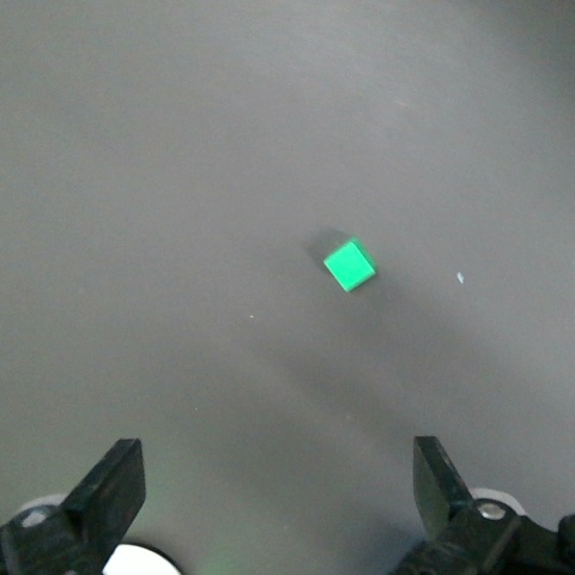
Pointing the fingers straight at the green cube calls for a shift of five centimetres right and six centimetres up.
In the pointing direction, the distance still to close between the jaws and the green cube is thirty-one centimetres.
